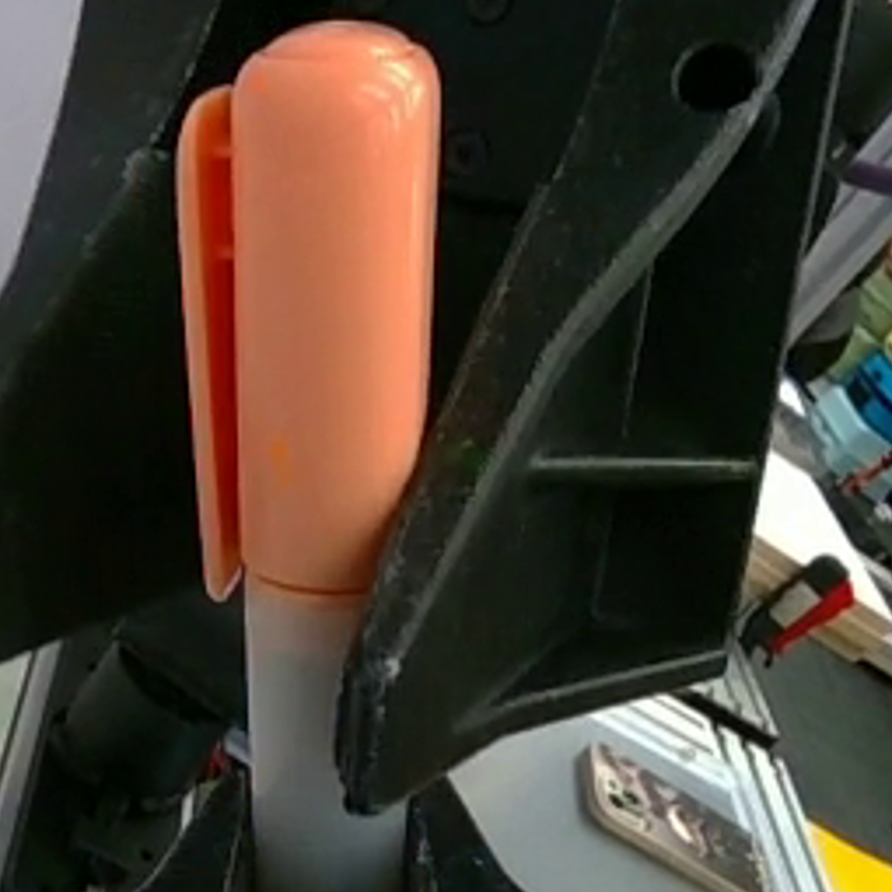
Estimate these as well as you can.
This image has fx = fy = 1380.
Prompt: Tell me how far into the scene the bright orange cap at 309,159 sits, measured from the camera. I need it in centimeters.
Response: 9.3 cm

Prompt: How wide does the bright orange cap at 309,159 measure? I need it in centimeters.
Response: 1.9 cm

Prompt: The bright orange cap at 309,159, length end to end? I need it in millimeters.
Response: 40 mm

